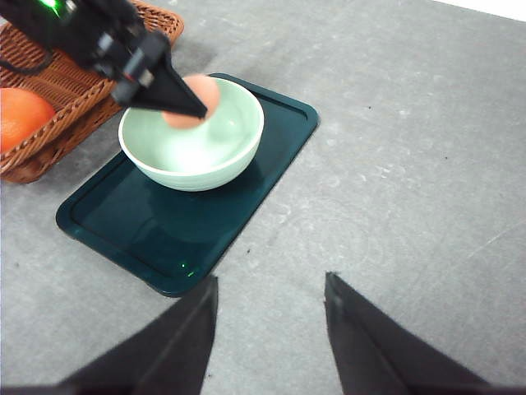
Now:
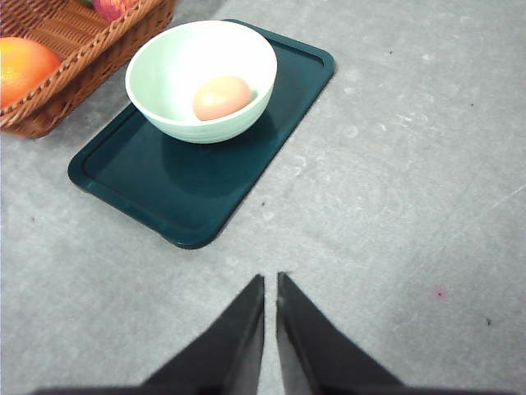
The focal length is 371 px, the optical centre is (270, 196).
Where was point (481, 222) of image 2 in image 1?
[457, 271]
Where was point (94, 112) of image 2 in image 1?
[84, 158]
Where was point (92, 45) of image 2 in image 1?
[87, 97]
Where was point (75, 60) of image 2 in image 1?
[69, 111]
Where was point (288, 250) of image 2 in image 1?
[272, 298]
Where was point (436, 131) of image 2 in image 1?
[413, 182]
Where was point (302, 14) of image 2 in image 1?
[287, 70]
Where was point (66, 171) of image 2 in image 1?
[54, 217]
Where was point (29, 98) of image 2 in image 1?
[22, 147]
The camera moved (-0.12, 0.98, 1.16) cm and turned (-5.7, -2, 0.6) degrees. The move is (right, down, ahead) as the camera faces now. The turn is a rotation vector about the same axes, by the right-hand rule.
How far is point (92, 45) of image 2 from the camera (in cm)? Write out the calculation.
Match in image 1: (87, 97)
Lens distortion: small
Corrected for the turn = (87, 97) rotated by (5.7, 2, -0.6) degrees = (96, 60)
Disparity in y = 60 - 45 = 15 px
Pixels from centre = 60 - 196 = -136 px
Depth = (focal length × move down - pixels from centre × move ahead) / disparity = (371 × 0.98 - (-136) × 1.16) / 15 = (363.58 - (-157.76)) / 15 = 521.34 / 15 = 34.8 cm
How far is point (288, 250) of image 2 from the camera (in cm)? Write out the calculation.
Match in image 1: (272, 298)
Lens distortion: small
Corrected for the turn = (272, 298) rotated by (5.7, 2, -0.6) degrees = (286, 259)
Disparity in y = 259 - 250 = 9 px, too small to triangulate
Depth by eye ≈ 30.8 cm
